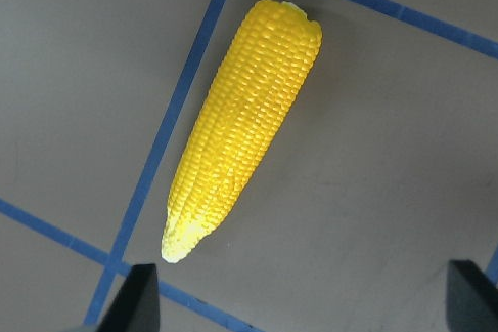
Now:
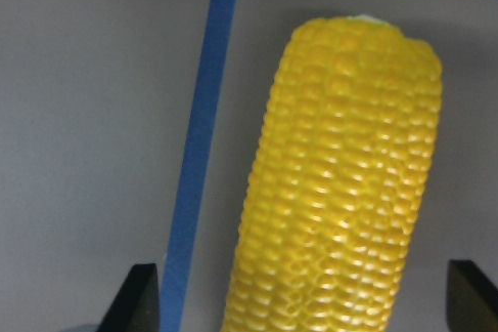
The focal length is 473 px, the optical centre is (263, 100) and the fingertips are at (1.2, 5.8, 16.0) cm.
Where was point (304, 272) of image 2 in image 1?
[231, 111]
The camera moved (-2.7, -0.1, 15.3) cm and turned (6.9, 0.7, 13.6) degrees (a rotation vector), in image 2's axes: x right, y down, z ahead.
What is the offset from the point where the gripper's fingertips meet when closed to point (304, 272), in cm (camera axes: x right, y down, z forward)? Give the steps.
Same point in image 1: (231, 111)
Lens distortion: small
Corrected for the turn = (231, 111) rotated by (-6.9, -0.7, -13.6) degrees = (235, 176)
Shift in y = 176 - 272 = -96 px
Pixels from centre = 176 - 100 = 76 px
Depth = (focal length * move down - pixels from centre * move ahead) / shift = (473 * (-0.1) - 76 * 15.3) / (-96) = (-47.3 - 1162.8) / (-96) = -1210.1 / (-96) = 12.6 cm
Right of the camera = (x - centre x) * depth / focal length = (304 - 263) * 12.6 / 473 = 1.1 cm
Down from the camera = (y - centre y) * depth / focal length = (272 - 100) * 12.6 / 473 = 4.6 cm
From the fingertips = (right, down, depth) - fingertips = (1.1, 4.6, 12.6) - (1.2, 5.8, 16.0) = (-0.1, -1.2, -3.4) cm
Between the fingers? maybe
